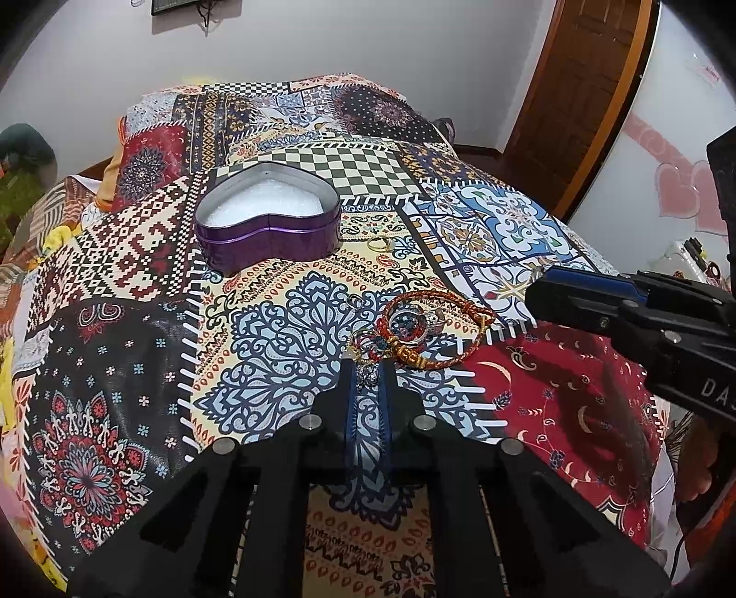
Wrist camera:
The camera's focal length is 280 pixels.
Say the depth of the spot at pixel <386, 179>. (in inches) approximately 11.1 inches
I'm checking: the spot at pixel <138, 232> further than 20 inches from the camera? no
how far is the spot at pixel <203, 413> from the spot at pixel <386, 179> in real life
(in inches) approximately 10.5 inches
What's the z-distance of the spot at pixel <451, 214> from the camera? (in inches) approximately 10.3 inches
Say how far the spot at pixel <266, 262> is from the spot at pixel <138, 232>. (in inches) approximately 5.4 inches
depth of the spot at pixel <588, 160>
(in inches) approximately 31.0 inches
